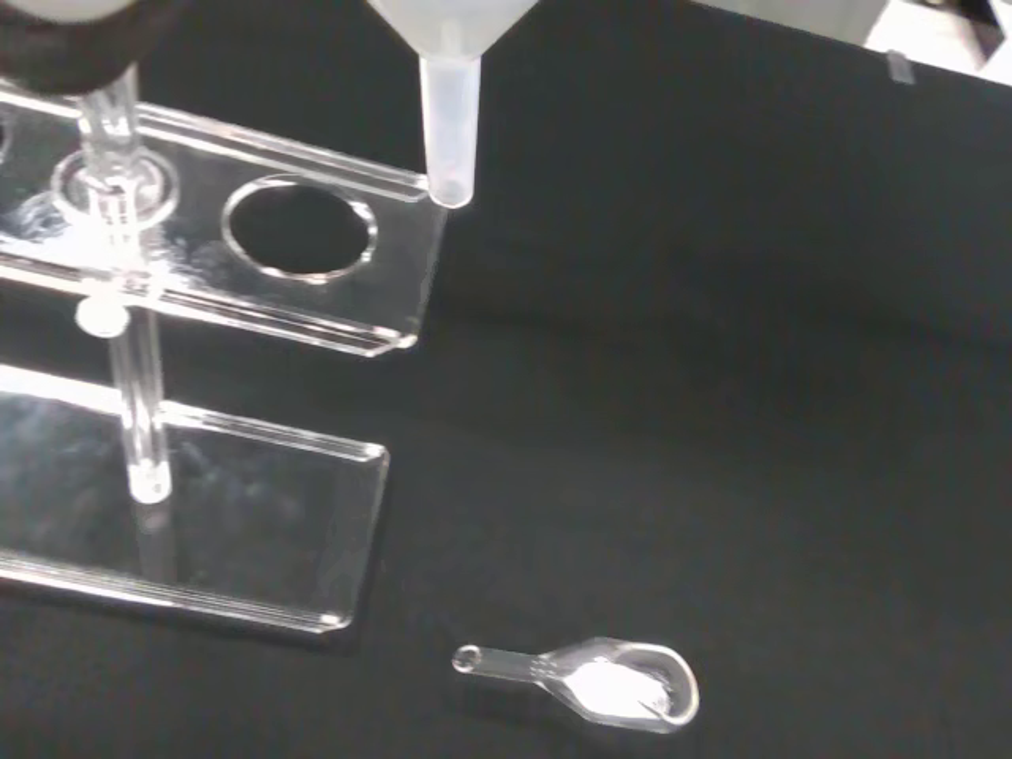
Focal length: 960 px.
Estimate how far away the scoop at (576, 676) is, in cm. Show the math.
True span ≈ 10.9 cm
Edges: (452, 657), (699, 695)
Apparent span = sqrt((699 - 452)^2 + (695 - 657)^2) = 250 px
Depth = focal length * true span / apparent span = 960 * 10.9 / 250 = 41.9 cm
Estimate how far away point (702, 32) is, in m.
0.772
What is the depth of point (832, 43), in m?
0.751
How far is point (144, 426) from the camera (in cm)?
41.8
